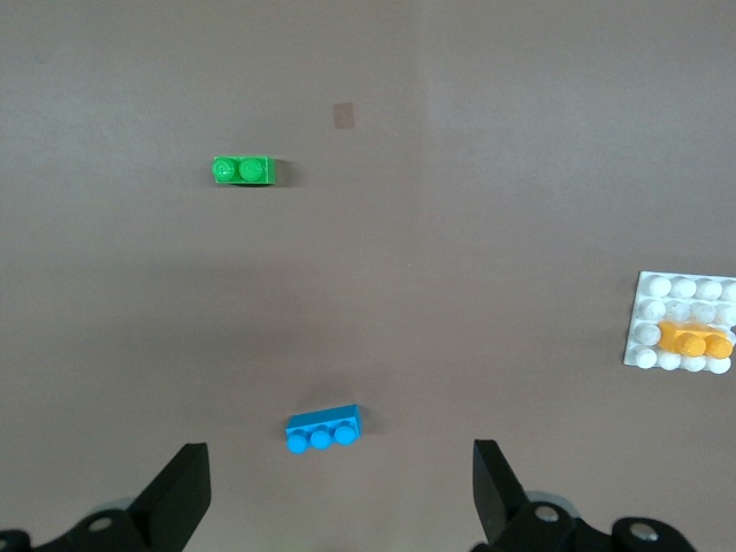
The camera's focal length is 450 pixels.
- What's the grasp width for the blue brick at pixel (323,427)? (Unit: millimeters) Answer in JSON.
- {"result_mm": 51}
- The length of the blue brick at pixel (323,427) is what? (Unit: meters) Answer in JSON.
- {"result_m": 0.099}
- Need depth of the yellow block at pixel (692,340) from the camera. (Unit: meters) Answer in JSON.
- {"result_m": 0.527}
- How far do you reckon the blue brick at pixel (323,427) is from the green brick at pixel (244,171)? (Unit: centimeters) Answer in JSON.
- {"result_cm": 33.4}
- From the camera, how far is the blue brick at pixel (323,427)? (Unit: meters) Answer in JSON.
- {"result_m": 0.580}
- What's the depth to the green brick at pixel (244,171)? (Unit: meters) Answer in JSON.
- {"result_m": 0.506}
